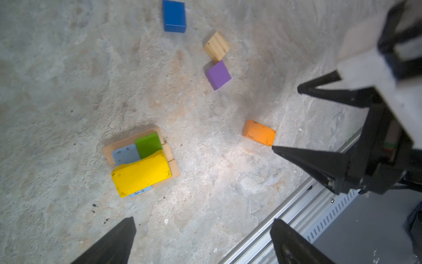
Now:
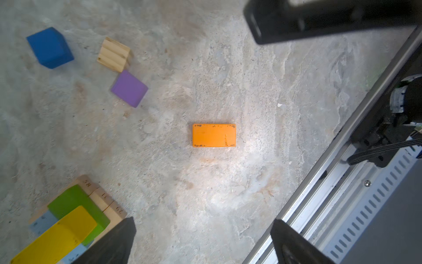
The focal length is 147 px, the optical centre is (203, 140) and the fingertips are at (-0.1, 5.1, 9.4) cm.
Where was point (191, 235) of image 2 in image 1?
[219, 204]
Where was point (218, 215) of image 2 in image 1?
[241, 194]
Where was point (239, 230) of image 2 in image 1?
[251, 210]
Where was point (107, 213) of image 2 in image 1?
[171, 164]
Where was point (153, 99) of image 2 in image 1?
[228, 89]
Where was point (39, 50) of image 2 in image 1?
[168, 14]
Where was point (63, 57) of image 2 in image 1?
[181, 28]
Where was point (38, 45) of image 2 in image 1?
[169, 10]
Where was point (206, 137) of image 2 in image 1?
[256, 132]
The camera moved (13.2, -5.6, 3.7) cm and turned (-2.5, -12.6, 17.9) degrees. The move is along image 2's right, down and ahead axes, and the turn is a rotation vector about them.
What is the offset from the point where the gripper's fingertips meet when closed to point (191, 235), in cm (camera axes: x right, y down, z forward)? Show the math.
Same point in image 1: (219, 204)
Lens distortion: small
Corrected for the turn = (219, 204) rotated by (2.5, 12.6, -17.9) degrees = (271, 187)
Shift in x = 271 − 191 = 80 px
Pixels from centre = 271 − 203 = 68 px
Depth = (focal length × move right − pixels from centre × move ahead) / shift = (147 × 13.2 − 68 × 3.7) / 80 = (1940.4 − 251.6) / 80 = 1688.8 / 80 = 21.1 cm
Right of the camera ≈ -1.6 cm
Down from the camera ≈ 12.6 cm
Offset = (right, down, depth) − fingertips = (-1.6, 12.6, 21.1) − (-0.1, 5.1, 9.4) = (-1.5, 7.5, 11.7) cm
Between the fingers? no
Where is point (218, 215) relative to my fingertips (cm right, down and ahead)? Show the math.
Same point in image 1: (241, 194)
Lens distortion: small
Corrected for the turn = (241, 194) rotated by (2.5, 12.6, -17.9) degrees = (293, 171)
Shift in x = 293 − 218 = 75 px
Pixels from centre = 293 − 203 = 90 px
Depth = (focal length × move right − pixels from centre × move ahead) / shift = (147 × 13.2 − 90 × 3.7) / 75 = (1940.4 − 333) / 75 = 1607.4 / 75 = 21.4 cm
Right of the camera ≈ 2.2 cm
Down from the camera ≈ 10.1 cm
Offset = (right, down, depth) − fingertips = (2.2, 10.1, 21.4) − (-0.1, 5.1, 9.4) = (2.3, 5.0, 12.0) cm
Between the fingers? no
